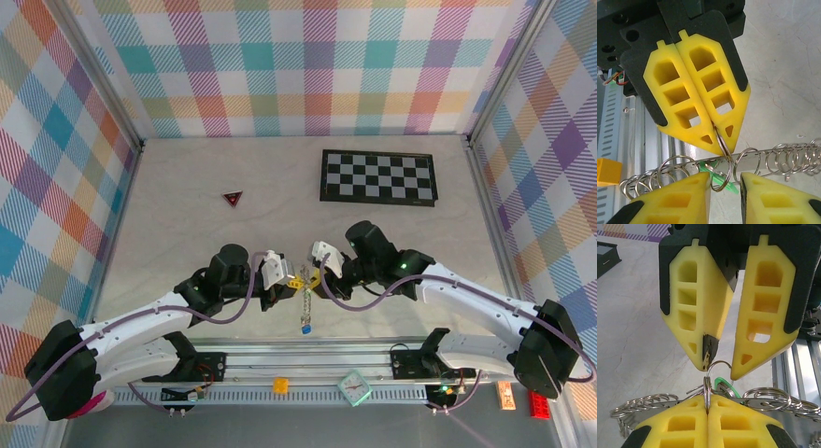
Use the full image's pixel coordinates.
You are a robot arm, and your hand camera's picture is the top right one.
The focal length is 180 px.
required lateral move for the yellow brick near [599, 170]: left
